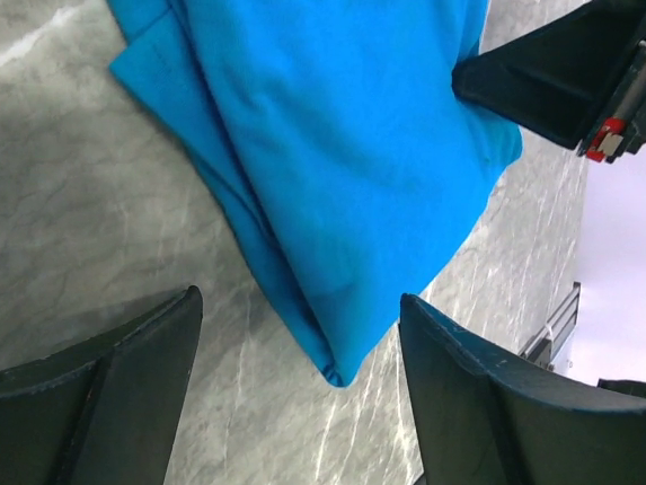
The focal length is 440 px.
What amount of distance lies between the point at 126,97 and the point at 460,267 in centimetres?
26.4

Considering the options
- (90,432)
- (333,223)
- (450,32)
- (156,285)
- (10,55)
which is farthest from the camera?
(450,32)

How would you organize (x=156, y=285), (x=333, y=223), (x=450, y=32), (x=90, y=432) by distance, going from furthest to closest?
(x=450, y=32), (x=333, y=223), (x=156, y=285), (x=90, y=432)

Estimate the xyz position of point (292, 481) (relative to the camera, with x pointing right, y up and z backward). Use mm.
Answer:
(-15, -116, -210)

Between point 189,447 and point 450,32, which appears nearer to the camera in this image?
point 189,447

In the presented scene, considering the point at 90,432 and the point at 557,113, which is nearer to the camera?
the point at 90,432

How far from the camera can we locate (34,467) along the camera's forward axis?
2.49 inches

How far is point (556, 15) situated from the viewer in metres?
0.415

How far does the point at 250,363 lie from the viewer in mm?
178

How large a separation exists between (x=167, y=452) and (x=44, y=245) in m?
0.065

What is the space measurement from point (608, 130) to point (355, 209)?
0.122 metres

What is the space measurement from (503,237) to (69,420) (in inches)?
14.97

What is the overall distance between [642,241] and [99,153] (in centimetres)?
73.2

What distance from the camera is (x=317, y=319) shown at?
18.2 cm

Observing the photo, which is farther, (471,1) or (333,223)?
(471,1)

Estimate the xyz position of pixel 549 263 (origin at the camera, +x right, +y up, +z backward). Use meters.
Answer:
(0.276, -0.026, -0.540)

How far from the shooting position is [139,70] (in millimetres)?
121

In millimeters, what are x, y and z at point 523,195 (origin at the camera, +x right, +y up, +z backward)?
(190, 44, -420)

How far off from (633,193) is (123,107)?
2.305 ft

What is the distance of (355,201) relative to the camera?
17.2 centimetres

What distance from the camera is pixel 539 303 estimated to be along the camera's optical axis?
0.530m

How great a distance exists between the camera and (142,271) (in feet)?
0.447

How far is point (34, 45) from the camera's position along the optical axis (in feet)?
0.348
